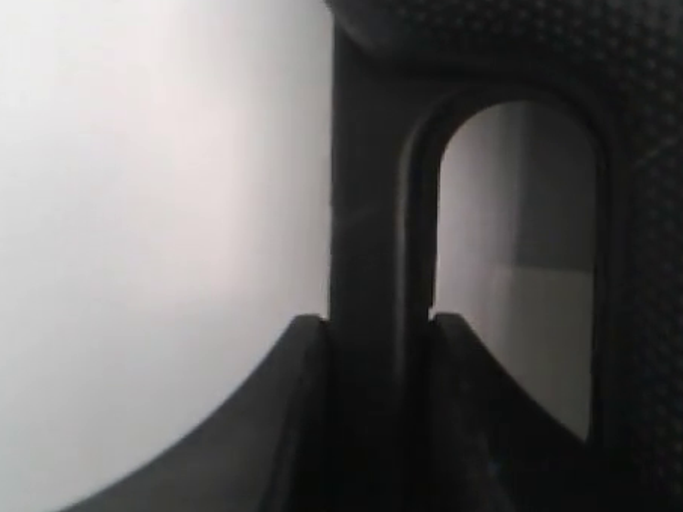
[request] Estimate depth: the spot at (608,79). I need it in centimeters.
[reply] It's roughly 8 centimeters from the lens.
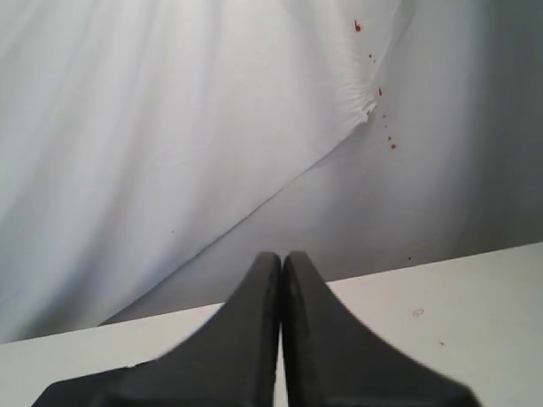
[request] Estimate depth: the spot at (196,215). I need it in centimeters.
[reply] It's roughly 94 centimeters from the lens.
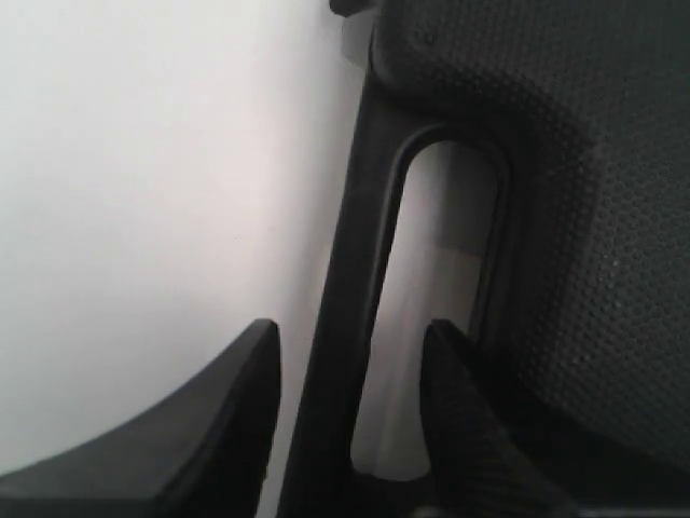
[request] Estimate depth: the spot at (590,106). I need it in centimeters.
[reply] It's roughly 10 centimeters from the lens.
